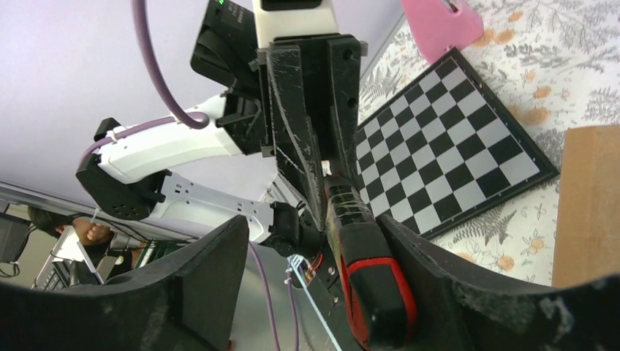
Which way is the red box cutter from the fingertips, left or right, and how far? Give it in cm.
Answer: 2.0 cm to the right
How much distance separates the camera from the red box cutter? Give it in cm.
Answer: 8.8 cm
